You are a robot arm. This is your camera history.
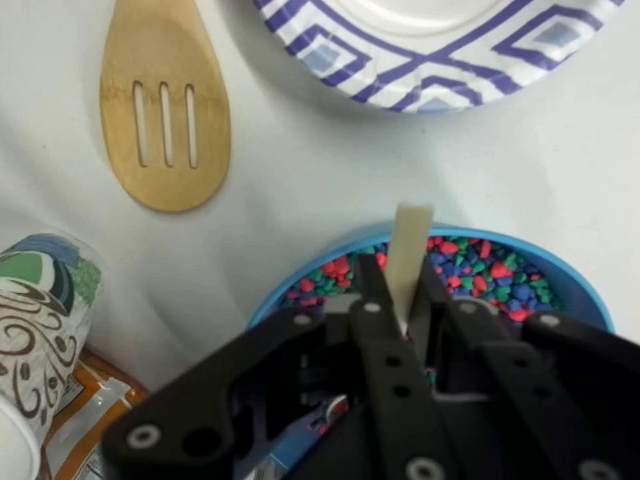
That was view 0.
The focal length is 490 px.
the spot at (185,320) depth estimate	29 centimeters
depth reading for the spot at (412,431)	8 centimeters
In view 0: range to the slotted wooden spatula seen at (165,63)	22 centimeters
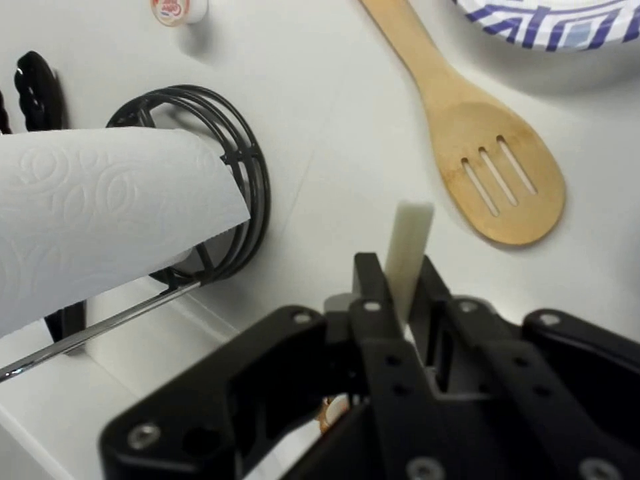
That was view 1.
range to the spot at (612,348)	11 centimeters
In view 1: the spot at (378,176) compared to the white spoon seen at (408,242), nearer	The white spoon seen at (408,242)
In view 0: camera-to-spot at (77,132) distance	23 centimeters
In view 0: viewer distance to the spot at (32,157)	24 centimeters
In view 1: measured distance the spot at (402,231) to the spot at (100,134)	23 centimeters
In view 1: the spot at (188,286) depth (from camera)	35 centimeters
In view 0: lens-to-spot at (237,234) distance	26 centimeters
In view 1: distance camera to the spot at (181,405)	9 centimeters
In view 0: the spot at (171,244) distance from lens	27 centimeters
